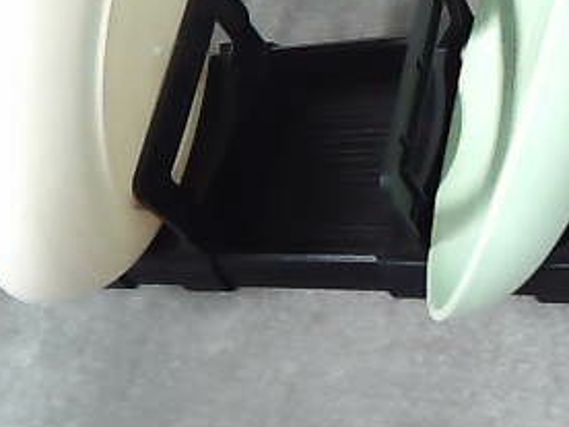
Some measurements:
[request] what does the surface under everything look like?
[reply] Plain mottled grey surface
[request] Is it the green plate seen at (559, 38) or the white plate seen at (75, 44) that's farther from the camera?
[reply] white plate
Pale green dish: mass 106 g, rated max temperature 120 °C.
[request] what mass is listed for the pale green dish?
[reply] The pale green dish's listed mass is 106 g.
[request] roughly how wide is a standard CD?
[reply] A standard CD is 12 cm in diameter.
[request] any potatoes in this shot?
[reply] No, none in view
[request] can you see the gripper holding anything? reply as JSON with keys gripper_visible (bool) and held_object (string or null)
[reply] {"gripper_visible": false, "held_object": null}
